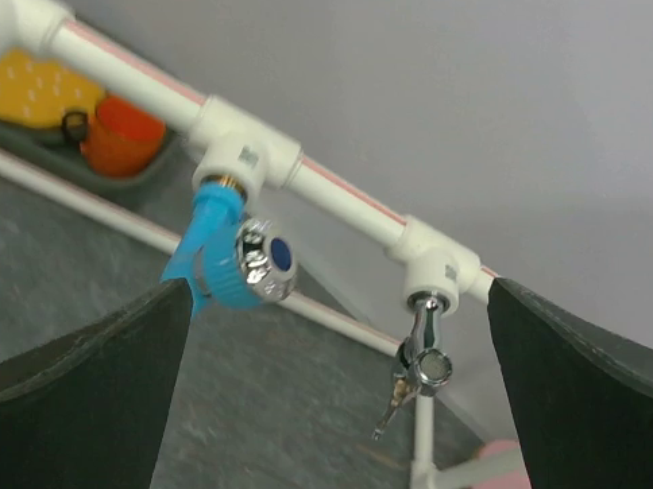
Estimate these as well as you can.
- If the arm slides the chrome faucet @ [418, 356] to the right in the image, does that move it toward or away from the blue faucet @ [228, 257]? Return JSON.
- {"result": "away from"}
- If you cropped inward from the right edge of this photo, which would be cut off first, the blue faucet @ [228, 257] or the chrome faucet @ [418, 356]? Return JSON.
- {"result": "the chrome faucet"}
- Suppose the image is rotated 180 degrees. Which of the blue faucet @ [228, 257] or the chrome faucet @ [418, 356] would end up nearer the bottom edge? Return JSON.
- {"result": "the blue faucet"}
